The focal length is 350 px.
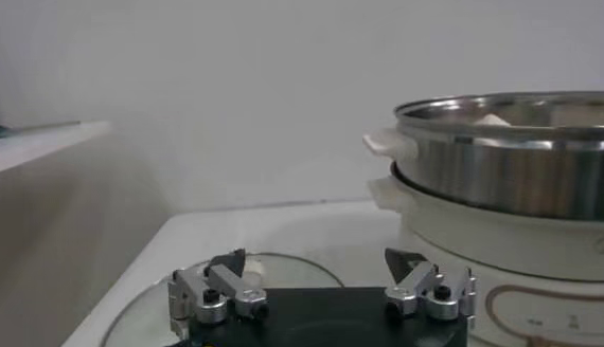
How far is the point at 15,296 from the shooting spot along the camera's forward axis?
2.570ft

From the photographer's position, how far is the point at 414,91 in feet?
2.228

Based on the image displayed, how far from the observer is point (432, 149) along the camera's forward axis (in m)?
0.328

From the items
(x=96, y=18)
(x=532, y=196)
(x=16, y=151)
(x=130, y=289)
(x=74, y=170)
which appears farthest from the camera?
(x=74, y=170)

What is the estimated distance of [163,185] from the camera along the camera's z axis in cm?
72.0

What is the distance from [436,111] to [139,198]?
0.598m

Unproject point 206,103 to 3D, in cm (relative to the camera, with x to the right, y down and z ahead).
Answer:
(-18.6, -13.7, 67.3)

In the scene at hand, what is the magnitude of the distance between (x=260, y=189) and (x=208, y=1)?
369 millimetres

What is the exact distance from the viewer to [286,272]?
0.481 meters

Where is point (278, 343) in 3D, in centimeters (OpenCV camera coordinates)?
(-0.9, 6.6, 13.5)

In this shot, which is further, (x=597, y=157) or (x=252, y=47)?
(x=252, y=47)

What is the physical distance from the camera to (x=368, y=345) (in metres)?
0.133

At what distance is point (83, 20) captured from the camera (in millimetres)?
621

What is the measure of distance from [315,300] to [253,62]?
565mm

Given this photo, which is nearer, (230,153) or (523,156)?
(523,156)

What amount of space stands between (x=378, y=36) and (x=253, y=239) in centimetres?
43.5

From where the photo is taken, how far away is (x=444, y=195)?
32.7cm

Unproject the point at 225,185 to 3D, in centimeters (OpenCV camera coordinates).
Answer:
(-16.0, 2.5, 72.4)

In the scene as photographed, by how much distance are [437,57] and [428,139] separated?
0.406 m

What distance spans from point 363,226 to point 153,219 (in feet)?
1.469

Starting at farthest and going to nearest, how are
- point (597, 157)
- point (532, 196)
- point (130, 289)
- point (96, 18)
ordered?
point (96, 18) → point (130, 289) → point (532, 196) → point (597, 157)

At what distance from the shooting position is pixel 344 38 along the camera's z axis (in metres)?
0.646
